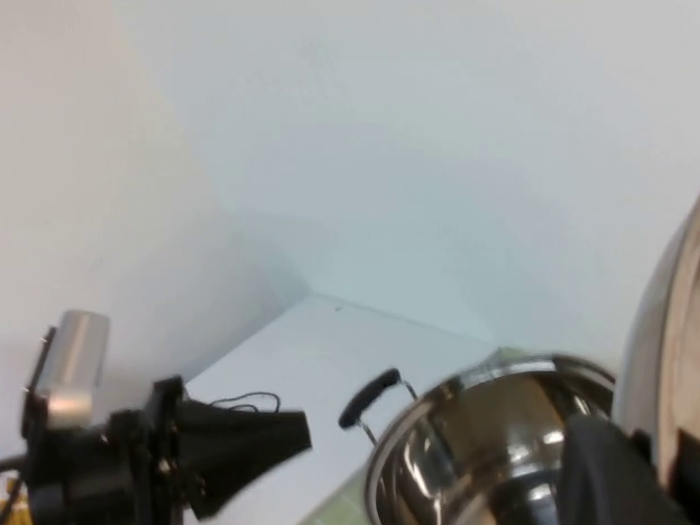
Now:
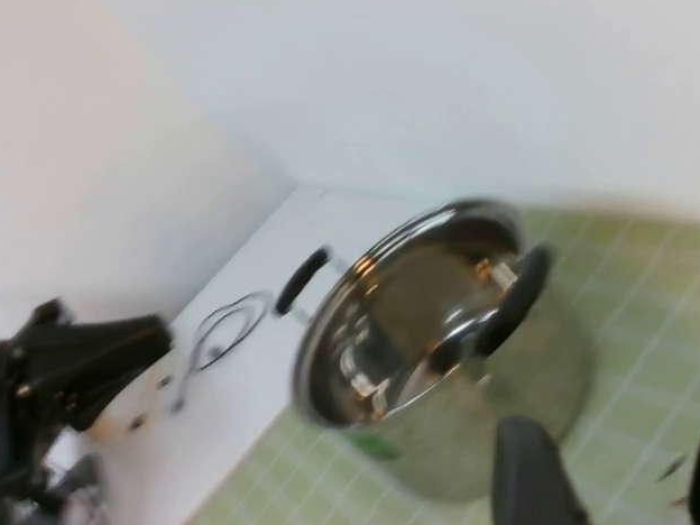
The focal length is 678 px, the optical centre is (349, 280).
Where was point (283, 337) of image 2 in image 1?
hidden
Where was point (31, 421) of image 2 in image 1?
[161, 509]
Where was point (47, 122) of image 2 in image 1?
[88, 180]
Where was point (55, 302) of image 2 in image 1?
[180, 380]
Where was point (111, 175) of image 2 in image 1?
[134, 242]
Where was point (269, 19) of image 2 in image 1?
[357, 138]
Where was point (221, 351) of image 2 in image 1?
hidden
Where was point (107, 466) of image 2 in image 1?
out of view
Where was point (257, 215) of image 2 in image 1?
[263, 309]
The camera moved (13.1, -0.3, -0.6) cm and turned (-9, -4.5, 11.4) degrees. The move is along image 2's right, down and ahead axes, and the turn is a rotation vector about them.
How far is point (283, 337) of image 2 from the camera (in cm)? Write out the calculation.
In image 1: hidden, so can't triangulate
Estimated depth ≈ 98.5 cm
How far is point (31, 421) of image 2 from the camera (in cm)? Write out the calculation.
In image 1: (161, 509)
Lens distortion: small
With the camera's turn undone = (161, 509) rotated by (9, 4.5, -11.4) degrees = (259, 419)
Parallax in x = 259 - 31 = 228 px
Pixels from centre = 259 - 349 = -90 px
Depth = (focal length × move right - pixels from centre × move ahead) / parallax = (678 × 13.1 - (-90) × (-0.6)) / 228 = (8881.8 - 54) / 228 = 8827.8 / 228 = 38.7 cm
